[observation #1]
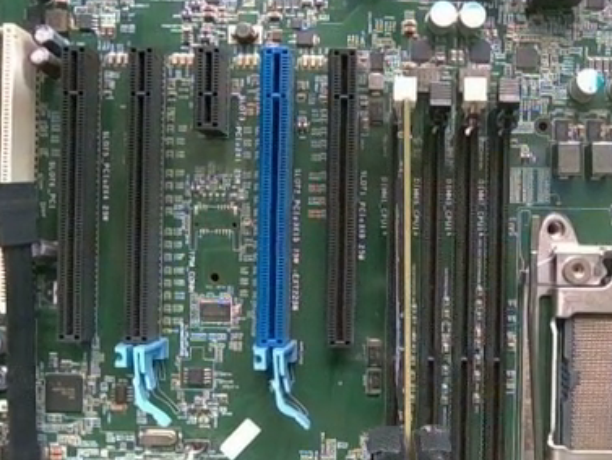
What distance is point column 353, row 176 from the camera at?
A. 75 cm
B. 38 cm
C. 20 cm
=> C
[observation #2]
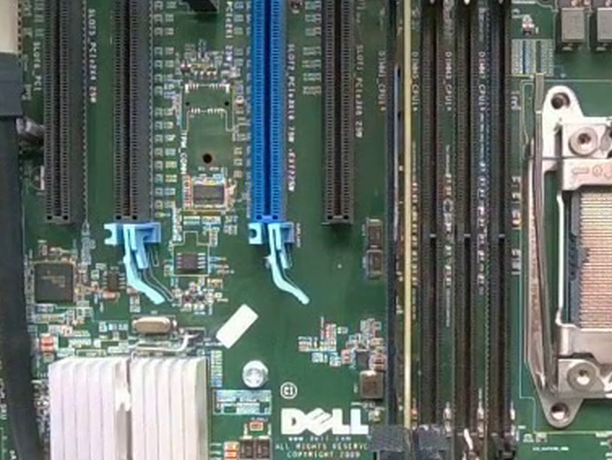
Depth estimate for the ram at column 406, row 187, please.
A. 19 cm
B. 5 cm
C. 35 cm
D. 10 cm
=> A
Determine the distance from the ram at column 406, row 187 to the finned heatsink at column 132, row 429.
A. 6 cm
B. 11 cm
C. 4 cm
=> B
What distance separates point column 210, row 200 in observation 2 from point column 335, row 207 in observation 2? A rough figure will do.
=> 4 cm
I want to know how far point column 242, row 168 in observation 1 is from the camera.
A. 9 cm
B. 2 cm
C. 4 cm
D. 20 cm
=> D
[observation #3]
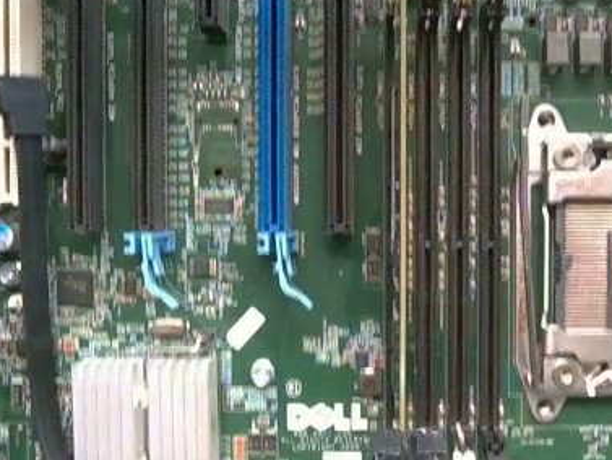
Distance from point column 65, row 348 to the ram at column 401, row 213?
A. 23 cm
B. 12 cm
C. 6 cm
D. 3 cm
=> B
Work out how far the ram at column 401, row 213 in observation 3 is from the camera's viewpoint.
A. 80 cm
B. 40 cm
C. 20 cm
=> C
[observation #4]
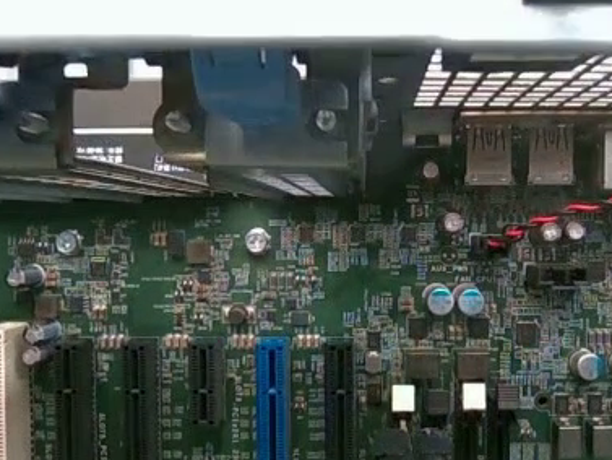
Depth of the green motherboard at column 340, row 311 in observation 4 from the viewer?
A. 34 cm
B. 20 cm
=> B
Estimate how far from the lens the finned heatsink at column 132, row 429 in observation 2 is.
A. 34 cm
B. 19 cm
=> B
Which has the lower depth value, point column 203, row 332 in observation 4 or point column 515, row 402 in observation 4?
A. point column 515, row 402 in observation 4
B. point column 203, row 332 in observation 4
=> A
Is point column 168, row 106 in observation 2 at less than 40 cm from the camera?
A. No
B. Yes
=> B
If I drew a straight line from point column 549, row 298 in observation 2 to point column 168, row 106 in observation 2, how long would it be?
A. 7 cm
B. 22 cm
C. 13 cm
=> C
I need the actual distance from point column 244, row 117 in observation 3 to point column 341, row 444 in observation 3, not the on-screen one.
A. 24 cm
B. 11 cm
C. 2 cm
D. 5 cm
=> B
